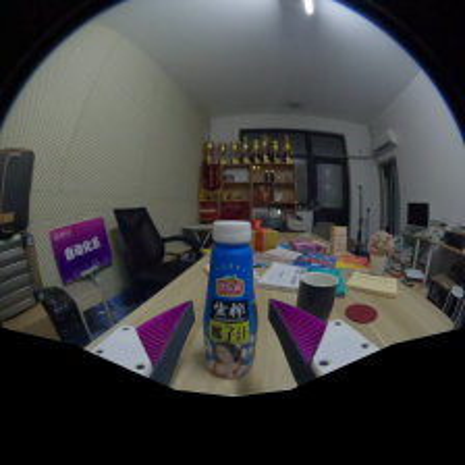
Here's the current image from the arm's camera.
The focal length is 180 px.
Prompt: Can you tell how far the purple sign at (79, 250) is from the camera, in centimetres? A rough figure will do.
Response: 94 centimetres.

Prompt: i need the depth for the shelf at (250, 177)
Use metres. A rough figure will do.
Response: About 3.15 metres from the camera.

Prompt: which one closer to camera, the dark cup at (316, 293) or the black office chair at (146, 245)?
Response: Closer: the dark cup

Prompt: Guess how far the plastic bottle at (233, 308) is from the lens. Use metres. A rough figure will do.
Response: About 0.18 metres.

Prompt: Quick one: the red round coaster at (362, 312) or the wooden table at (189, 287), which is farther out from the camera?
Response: The wooden table sits farther back.

